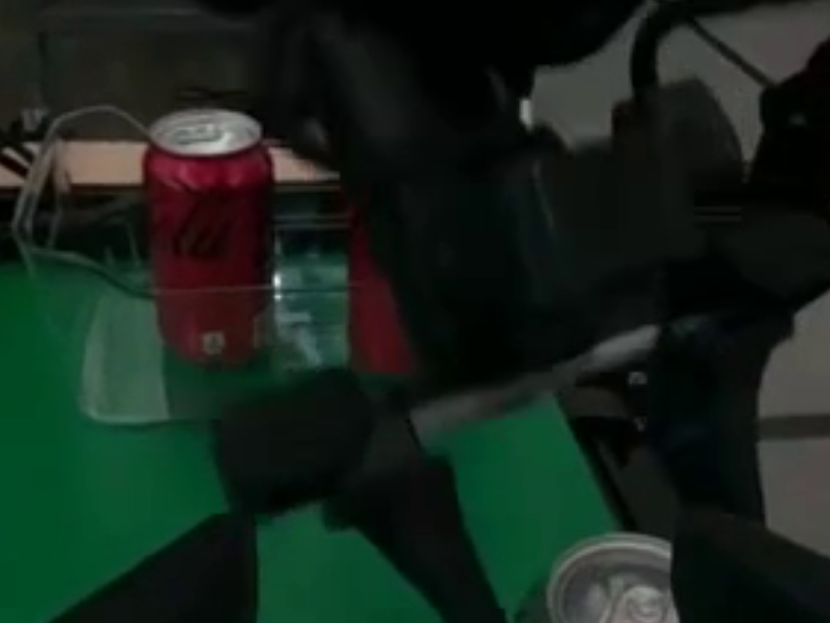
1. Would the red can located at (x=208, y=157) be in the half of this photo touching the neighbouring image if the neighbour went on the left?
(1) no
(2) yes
2
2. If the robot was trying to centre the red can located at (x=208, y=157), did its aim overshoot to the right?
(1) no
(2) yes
2
